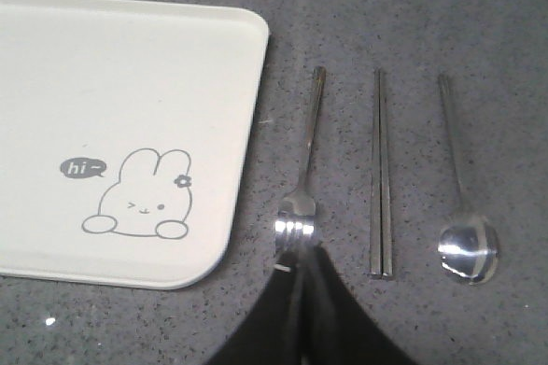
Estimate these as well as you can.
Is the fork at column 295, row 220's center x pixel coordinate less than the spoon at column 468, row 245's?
yes
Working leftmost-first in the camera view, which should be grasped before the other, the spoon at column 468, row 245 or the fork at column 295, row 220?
the fork
